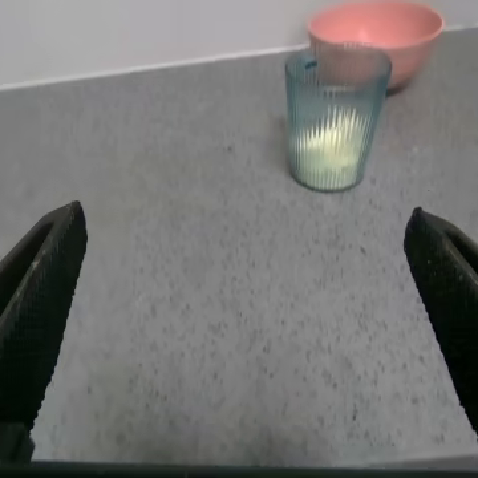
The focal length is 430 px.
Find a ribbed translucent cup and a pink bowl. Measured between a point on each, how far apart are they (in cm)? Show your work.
Ribbed translucent cup: at (337, 75), depth ≈ 39.0 cm
Pink bowl: at (393, 25), depth ≈ 52.3 cm
Difference across the image ≈ 15.6 cm
Depth difference = 52.3 − 39.0 = 13.3 cm
Total distance = √(difference across the image² + depth difference²) = √(15.6² + 13.3²) = 20.5 cm
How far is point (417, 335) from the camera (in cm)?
28.9
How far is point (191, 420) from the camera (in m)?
0.266
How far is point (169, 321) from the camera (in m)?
0.319
